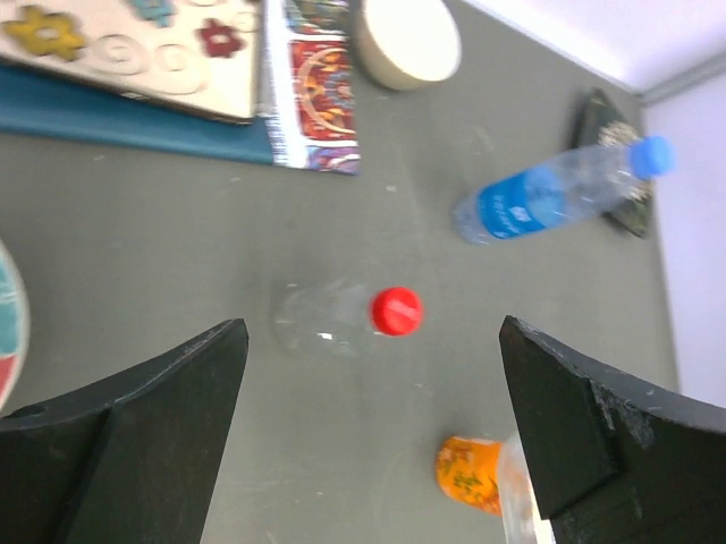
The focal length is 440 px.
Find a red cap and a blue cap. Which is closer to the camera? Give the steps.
Red cap: pixel (397, 306), depth ≈ 26.6 cm
Blue cap: pixel (651, 158), depth ≈ 34.9 cm
Compare the depths: 26.6 < 34.9
Answer: red cap
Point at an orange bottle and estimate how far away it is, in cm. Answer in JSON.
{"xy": [467, 459], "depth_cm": 41.8}
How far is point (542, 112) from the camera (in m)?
0.660
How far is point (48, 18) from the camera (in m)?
0.322
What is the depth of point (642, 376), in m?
0.684
